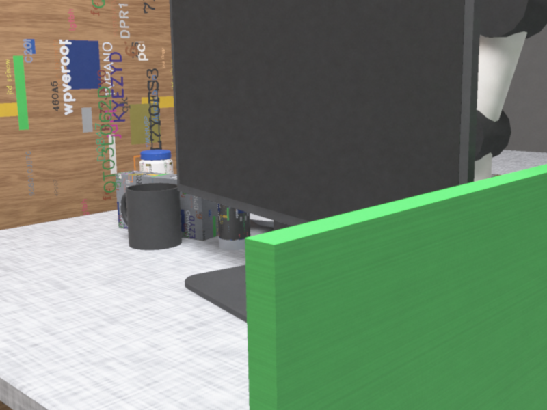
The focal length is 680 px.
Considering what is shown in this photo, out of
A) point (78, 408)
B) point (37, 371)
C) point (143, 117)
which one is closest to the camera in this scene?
point (78, 408)

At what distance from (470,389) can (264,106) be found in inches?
16.44

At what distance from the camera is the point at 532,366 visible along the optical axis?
1.814 feet

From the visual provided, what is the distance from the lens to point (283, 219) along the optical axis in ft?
2.556

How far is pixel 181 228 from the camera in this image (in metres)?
1.095

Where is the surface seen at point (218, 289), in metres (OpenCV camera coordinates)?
(-0.064, 0.099, 0.798)

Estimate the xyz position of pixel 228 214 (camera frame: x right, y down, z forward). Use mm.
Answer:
(-66, 15, 1006)

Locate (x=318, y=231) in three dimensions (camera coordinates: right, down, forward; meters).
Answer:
(0.022, 0.013, 0.343)

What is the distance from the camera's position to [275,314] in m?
0.324

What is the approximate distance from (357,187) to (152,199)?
1.423 feet

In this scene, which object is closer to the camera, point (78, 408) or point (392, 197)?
point (78, 408)

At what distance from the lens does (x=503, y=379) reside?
0.516 metres

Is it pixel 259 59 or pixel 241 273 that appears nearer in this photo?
pixel 259 59

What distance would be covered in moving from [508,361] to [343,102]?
284mm

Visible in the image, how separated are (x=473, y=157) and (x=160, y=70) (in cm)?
110.5

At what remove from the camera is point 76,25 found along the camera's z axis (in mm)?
1376

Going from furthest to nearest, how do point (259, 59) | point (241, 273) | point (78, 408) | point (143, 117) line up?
1. point (143, 117)
2. point (241, 273)
3. point (259, 59)
4. point (78, 408)

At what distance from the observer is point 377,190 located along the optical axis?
636 mm

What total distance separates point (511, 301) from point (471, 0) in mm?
229

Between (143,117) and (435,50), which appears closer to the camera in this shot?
(435,50)

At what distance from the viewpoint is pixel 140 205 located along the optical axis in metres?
1.012

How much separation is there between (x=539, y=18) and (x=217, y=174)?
2.016ft

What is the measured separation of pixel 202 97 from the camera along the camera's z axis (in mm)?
913
